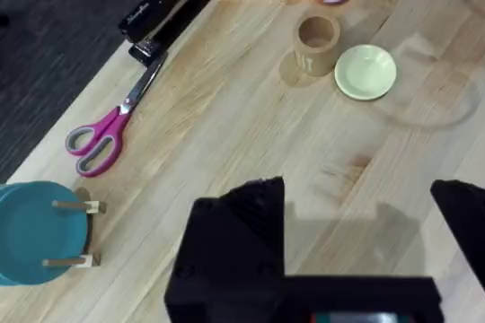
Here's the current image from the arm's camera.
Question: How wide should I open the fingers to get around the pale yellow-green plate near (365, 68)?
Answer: roughly 0.079 metres

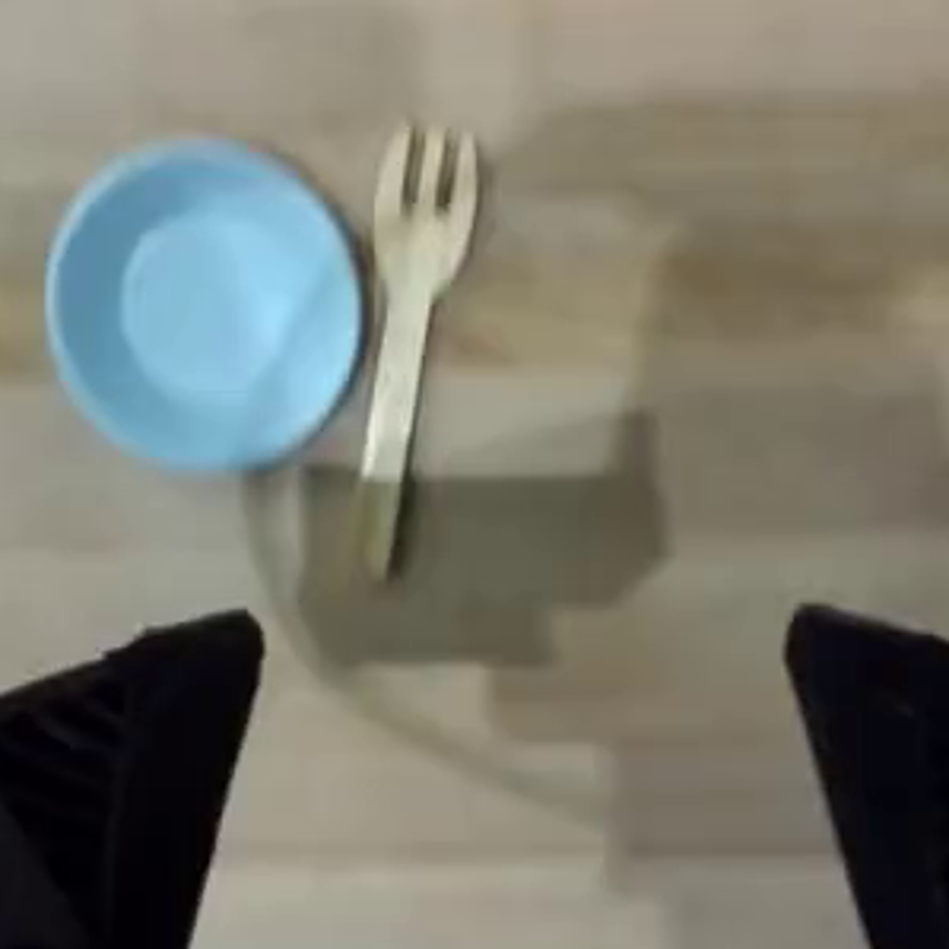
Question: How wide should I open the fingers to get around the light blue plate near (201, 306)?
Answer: roughly 0.078 metres

